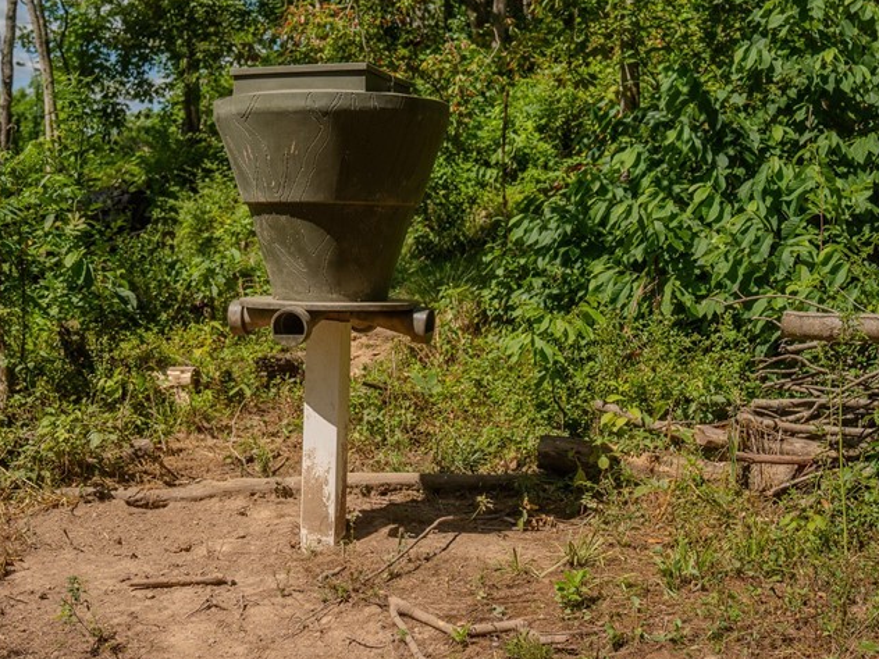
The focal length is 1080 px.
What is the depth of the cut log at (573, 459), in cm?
523.4
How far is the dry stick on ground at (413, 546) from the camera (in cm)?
433.6
